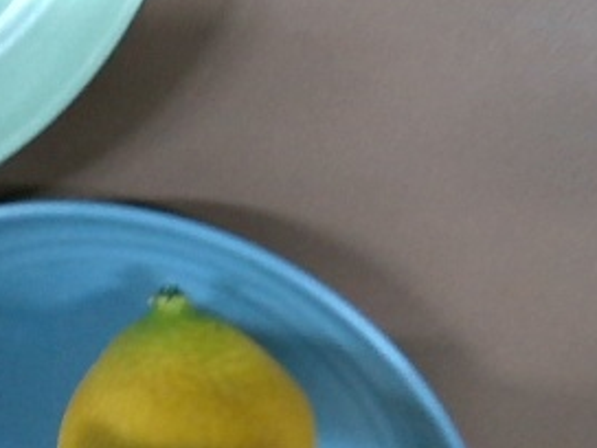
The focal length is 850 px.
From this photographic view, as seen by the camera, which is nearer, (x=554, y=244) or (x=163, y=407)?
(x=163, y=407)

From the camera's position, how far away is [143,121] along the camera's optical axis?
0.20 m

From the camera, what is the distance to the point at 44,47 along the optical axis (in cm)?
18.2

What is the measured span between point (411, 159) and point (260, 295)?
49 mm

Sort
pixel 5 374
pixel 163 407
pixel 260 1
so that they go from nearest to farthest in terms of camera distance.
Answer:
pixel 163 407 < pixel 260 1 < pixel 5 374

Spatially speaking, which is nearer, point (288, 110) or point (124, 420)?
point (124, 420)

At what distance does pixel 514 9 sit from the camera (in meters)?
0.19

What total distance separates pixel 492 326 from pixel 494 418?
2.5 centimetres

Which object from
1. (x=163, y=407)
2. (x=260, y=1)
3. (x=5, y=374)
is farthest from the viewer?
(x=5, y=374)

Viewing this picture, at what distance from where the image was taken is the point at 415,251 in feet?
0.69

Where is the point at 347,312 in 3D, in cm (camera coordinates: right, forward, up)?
(1.1, 18.9, -1.9)

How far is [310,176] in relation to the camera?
0.21 metres

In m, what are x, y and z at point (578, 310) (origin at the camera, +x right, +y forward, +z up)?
(0.069, 0.212, -0.021)

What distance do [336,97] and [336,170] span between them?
0.058ft

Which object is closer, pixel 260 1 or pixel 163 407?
pixel 163 407

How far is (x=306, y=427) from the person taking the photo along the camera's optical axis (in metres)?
0.19

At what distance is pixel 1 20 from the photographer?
7.46 inches

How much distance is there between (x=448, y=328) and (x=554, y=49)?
0.07 metres

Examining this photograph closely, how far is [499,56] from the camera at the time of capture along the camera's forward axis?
19.7 centimetres

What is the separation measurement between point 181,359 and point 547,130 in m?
0.10

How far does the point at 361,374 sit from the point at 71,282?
0.07 metres

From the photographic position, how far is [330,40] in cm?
19.8

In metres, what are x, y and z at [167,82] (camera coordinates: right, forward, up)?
(-0.032, 0.202, 0.034)
